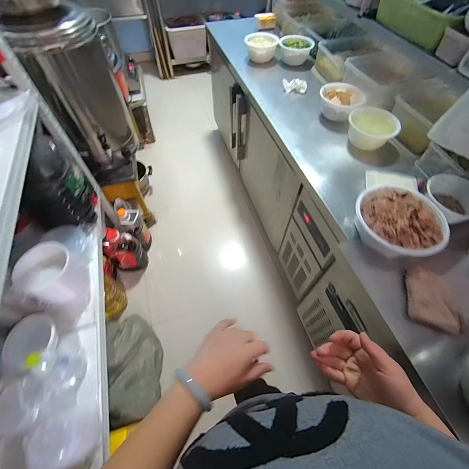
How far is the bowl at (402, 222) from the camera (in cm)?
69.1
